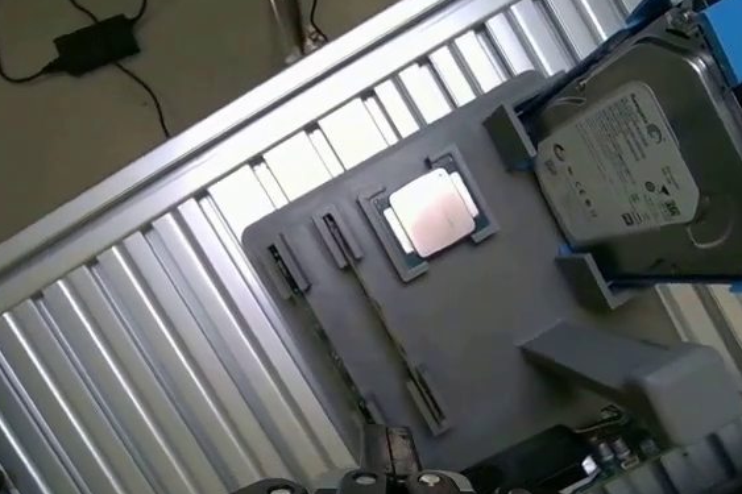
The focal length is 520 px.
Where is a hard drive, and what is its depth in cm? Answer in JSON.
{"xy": [650, 165], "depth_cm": 21.0}
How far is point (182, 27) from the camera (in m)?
1.139
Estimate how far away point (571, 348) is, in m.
0.267
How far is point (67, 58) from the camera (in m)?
1.137
